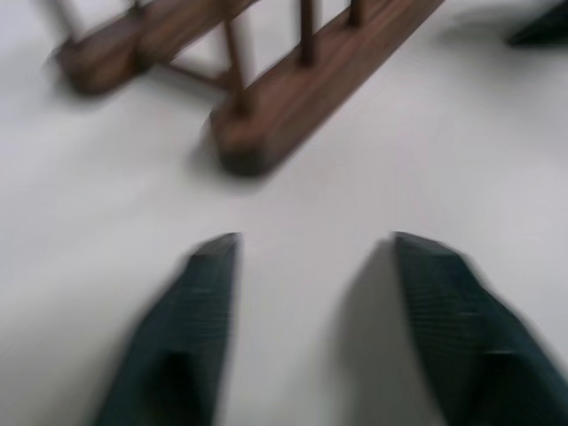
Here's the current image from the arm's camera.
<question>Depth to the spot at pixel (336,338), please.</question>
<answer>9.6 centimetres.</answer>
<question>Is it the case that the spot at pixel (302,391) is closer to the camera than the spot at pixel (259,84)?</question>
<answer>Yep.</answer>
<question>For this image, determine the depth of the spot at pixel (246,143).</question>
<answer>12.3 centimetres.</answer>
